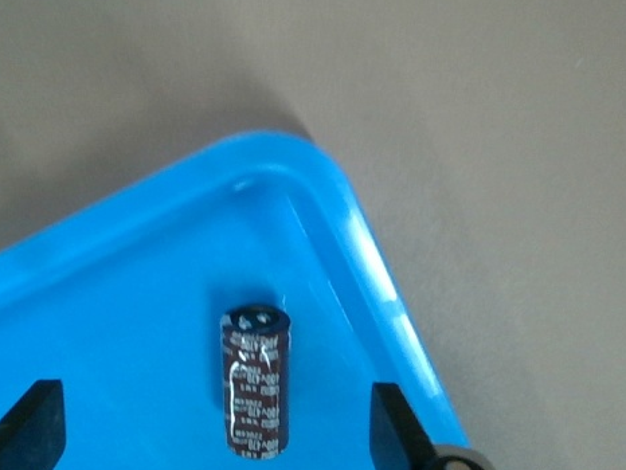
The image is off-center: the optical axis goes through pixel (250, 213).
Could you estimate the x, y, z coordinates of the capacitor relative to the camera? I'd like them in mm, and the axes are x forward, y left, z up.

(214, -3, -69)

